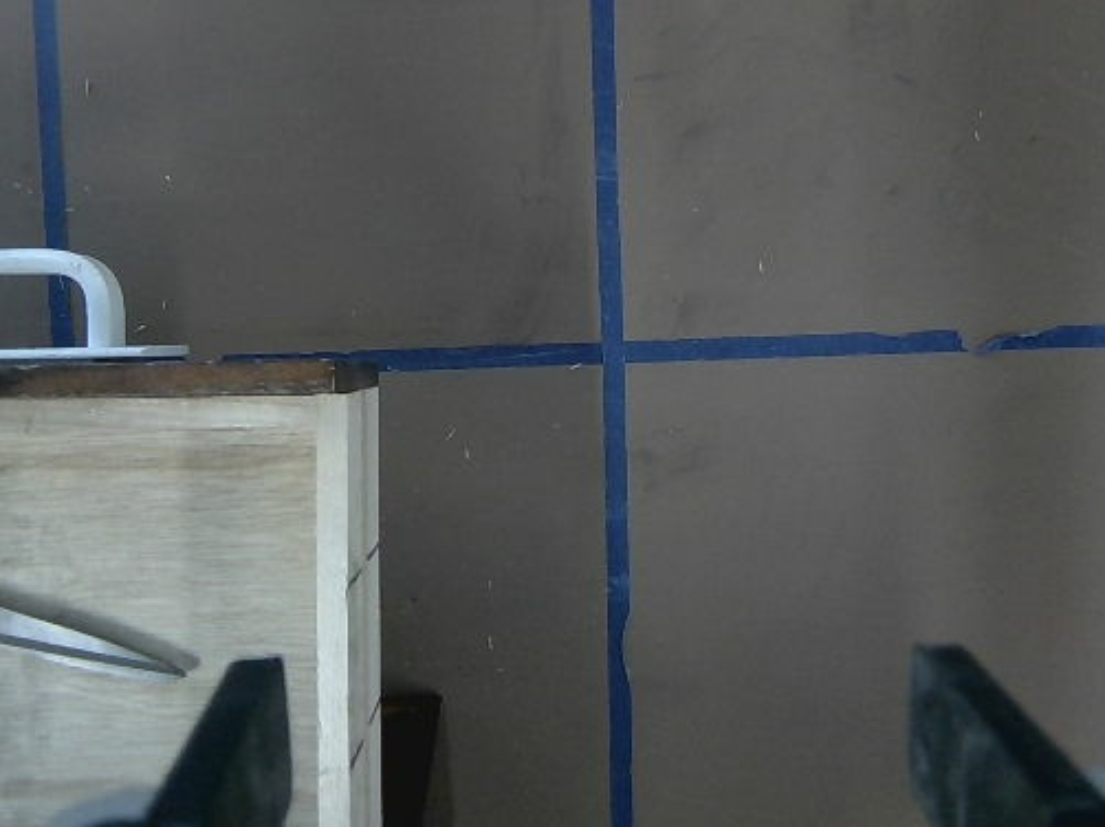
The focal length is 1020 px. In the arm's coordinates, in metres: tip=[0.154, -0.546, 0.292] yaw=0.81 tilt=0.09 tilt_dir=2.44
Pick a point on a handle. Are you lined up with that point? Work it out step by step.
Handle: at (86, 271)
Where the gripper would land: (552, 424)
Error right in the picture ≈ -0.143 m
Error up in the picture ≈ 0.068 m
Picture right, in the arm's axes = (cos(yaw), sin(yaw)) = (cos(0.81), sin(0.81)) = (0.689, 0.724)
Picture up, in the arm's axes = (-sin(yaw), cos(yaw)) = (-0.724, 0.689)
Move = error right * picture right + error up * picture up = -0.143 * (0.689, 0.724) + 0.068 * (-0.724, 0.689) = (-0.148, -0.057) m
New position = tip + move = (0.154, -0.546) + (-0.148, -0.057) = (0.006, -0.603) m
Length of the move = sqrt((-0.148)^2 + (-0.057)^2) = 0.159 m
Lined up (within 0.02 m)? 0.159 >= 0.02, so no
